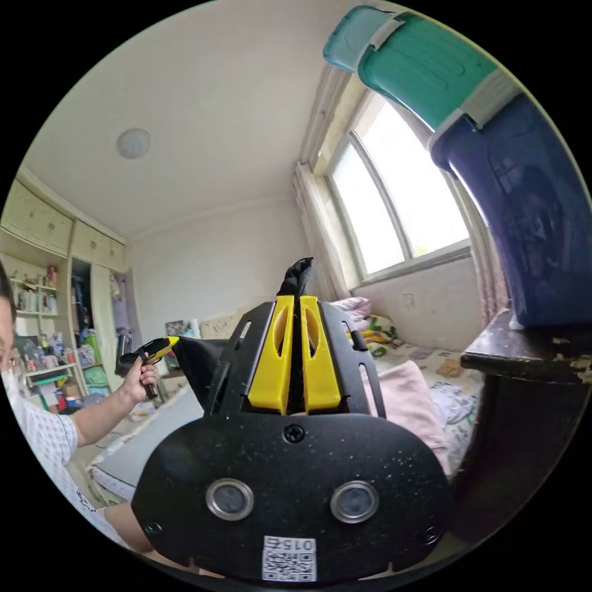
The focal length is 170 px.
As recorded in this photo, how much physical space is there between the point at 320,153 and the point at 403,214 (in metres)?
2.235

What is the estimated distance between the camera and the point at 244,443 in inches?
1.64

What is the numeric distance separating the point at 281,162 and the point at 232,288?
292.5 cm

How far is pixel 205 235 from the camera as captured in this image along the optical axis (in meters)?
3.665

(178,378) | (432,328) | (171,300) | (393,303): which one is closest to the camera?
(432,328)

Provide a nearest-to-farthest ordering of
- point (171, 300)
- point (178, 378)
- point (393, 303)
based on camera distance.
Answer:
point (393, 303), point (178, 378), point (171, 300)

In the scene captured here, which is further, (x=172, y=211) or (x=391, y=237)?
(x=172, y=211)

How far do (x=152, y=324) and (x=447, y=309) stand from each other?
5.141m

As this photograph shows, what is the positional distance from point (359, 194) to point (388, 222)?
0.822m

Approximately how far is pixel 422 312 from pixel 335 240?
1.890m

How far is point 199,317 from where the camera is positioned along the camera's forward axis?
137.80 inches

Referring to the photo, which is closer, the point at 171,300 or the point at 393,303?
the point at 393,303

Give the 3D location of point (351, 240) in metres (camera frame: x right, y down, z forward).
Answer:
(1.009, -1.094, 2.980)

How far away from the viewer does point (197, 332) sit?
11.120ft

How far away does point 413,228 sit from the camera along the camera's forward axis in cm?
169.4

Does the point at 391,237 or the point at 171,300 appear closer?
the point at 391,237

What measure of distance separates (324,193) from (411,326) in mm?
2998

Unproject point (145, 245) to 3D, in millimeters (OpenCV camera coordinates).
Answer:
(-3903, -1414, 3341)

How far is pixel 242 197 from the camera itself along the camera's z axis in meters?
3.664

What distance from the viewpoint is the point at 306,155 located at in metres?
2.855

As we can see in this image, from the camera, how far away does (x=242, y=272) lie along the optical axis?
3.735 metres

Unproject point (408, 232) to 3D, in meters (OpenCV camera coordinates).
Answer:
(1.376, -0.833, 1.785)

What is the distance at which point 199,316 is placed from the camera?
350.5 cm
